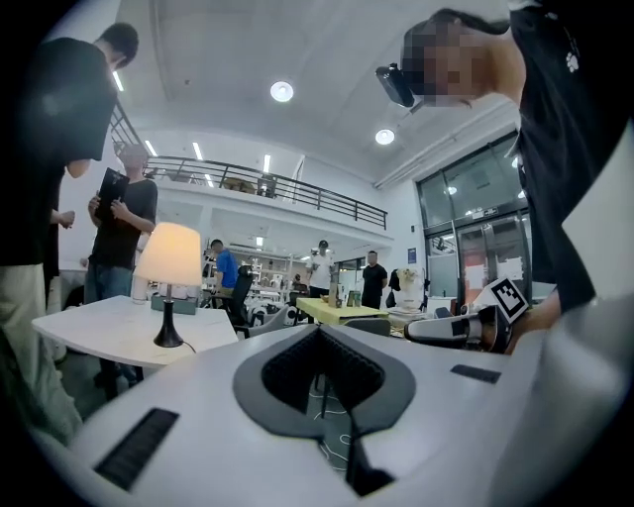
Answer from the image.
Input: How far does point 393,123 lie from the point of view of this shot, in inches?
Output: 135.1 in
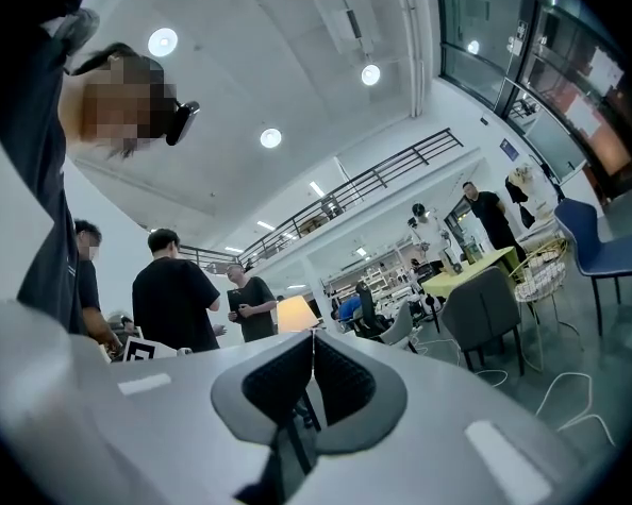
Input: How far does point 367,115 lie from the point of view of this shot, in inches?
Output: 157.4 in
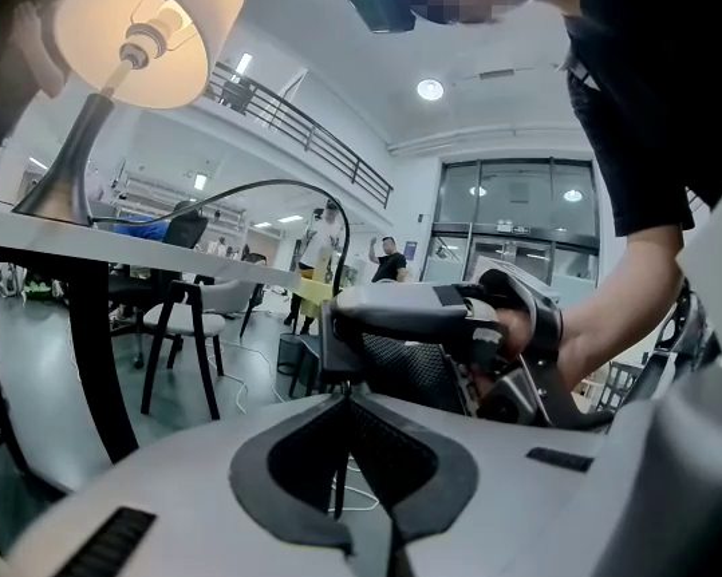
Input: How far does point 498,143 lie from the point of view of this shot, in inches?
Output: 150.6 in
